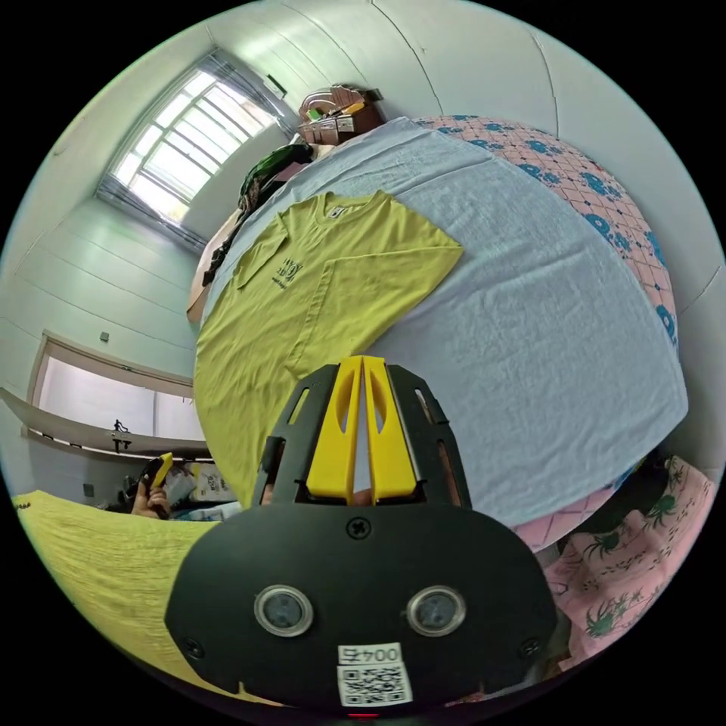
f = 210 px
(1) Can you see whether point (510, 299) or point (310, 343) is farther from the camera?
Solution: point (310, 343)
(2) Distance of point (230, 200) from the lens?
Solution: 2468 mm
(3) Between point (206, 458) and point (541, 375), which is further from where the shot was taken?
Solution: point (206, 458)
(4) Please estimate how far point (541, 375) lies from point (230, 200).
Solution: 4420 mm
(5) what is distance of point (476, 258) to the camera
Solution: 292 mm
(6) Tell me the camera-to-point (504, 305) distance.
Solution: 258 mm
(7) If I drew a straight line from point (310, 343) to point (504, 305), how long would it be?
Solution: 338 mm
